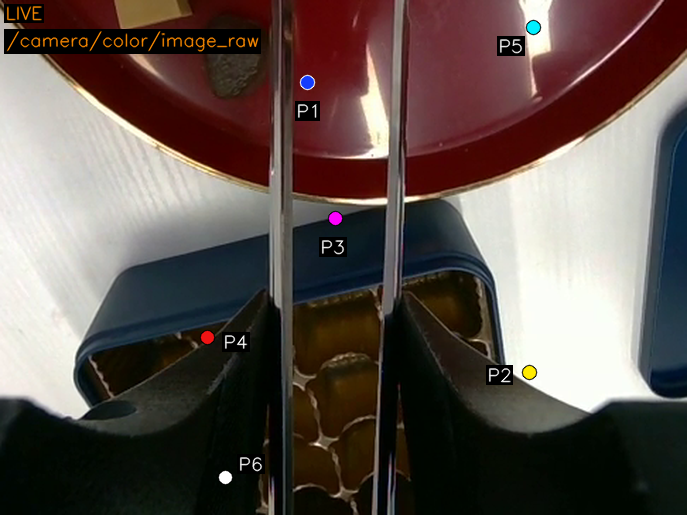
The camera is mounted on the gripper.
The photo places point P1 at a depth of 230 millimetres.
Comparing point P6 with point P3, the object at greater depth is point P3.
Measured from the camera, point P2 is 330 millimetres away.
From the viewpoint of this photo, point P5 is 222 millimetres away.
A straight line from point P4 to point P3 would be 81 millimetres long.
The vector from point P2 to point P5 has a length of 197 millimetres.
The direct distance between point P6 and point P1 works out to 186 millimetres.
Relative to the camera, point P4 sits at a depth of 254 millimetres.
